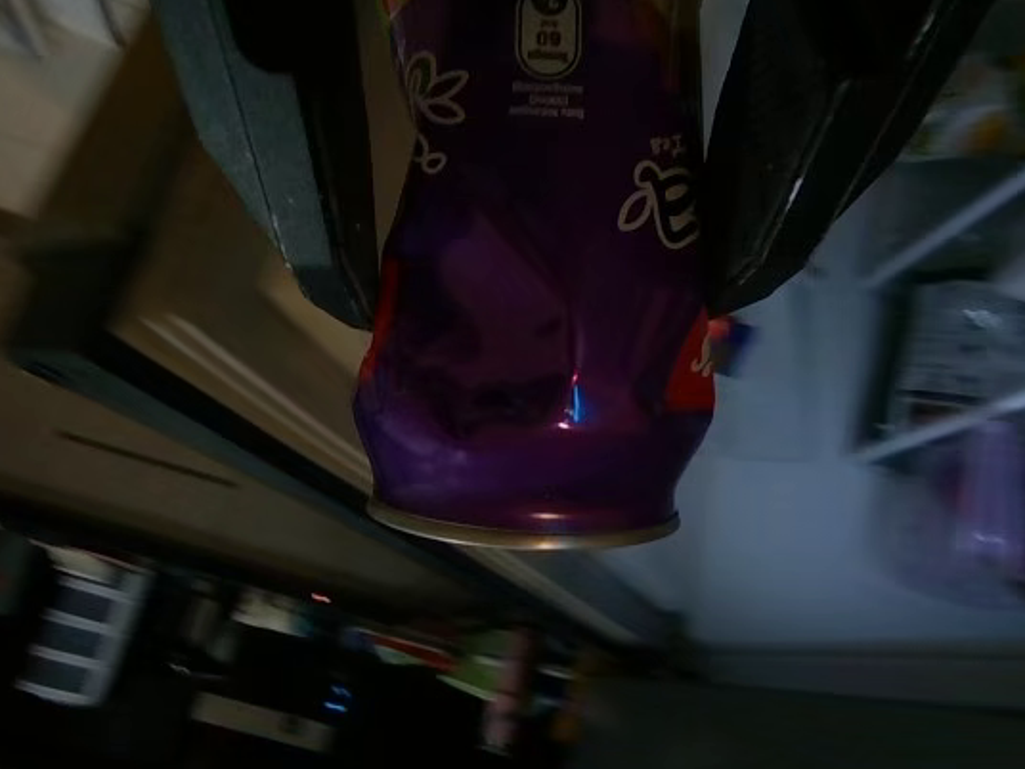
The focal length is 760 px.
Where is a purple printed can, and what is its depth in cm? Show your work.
Pixel: (536, 387)
Opposite edges: (389, 241), (698, 241)
Size in pixels = 698 - 389 = 309 px
Physical size ~ 3.7 cm
Distance = focal length * physical size / size in pixels = 760 * 3.7 / 309 = 9.1 cm
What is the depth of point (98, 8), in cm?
118.2
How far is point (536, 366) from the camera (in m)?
0.085
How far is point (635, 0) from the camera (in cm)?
8.6
